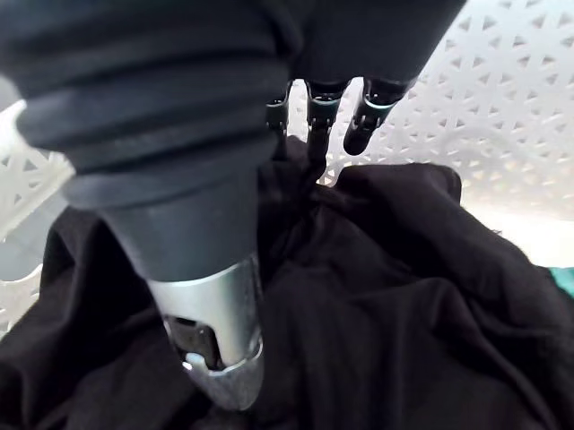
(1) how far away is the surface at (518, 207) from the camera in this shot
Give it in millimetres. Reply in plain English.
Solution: Along the camera's viewing axis, the surface at (518, 207) is 229 mm out.
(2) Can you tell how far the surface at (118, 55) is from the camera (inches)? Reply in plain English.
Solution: In this image, the depth of the surface at (118, 55) is roughly 1.3 in.
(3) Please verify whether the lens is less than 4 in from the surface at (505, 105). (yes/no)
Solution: No
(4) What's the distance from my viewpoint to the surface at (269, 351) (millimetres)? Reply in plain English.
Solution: The surface at (269, 351) is at a depth of 113 mm.
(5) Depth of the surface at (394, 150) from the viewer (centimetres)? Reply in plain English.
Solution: From the viewpoint of this photo, the surface at (394, 150) is 23.7 cm away.
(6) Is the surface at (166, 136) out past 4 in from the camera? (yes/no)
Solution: No
